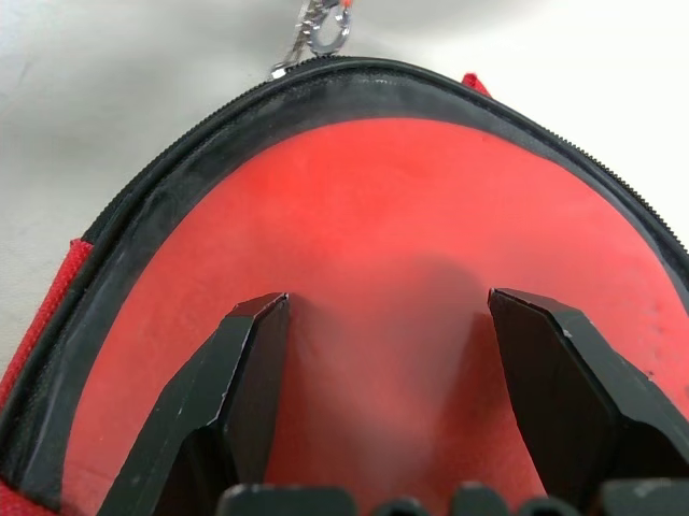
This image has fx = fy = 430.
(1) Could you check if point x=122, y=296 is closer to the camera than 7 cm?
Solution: No.
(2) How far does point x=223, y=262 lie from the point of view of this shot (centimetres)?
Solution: 10.3 cm.
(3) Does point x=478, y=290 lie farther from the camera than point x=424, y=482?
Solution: Yes.
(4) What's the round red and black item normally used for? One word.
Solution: Storage
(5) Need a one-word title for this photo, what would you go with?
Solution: Pouch
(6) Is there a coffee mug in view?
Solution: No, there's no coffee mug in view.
